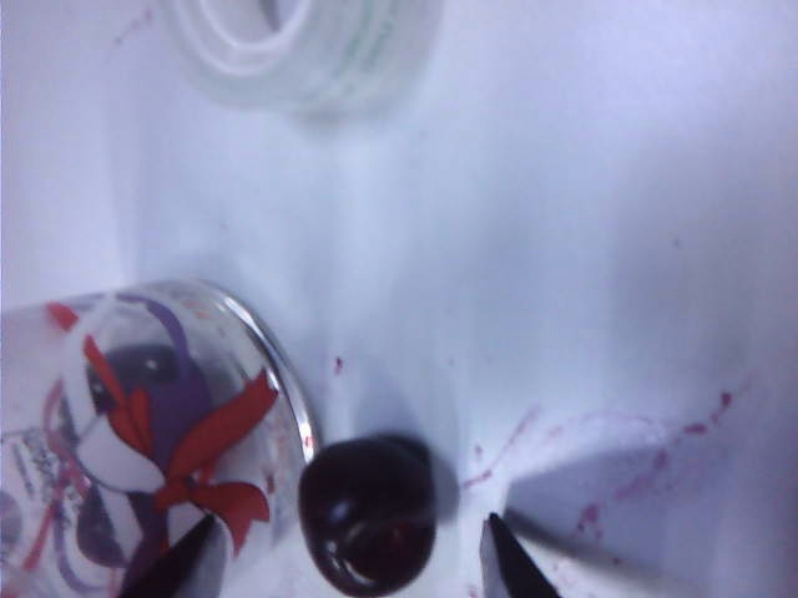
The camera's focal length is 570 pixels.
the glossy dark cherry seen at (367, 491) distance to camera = 0.10m.
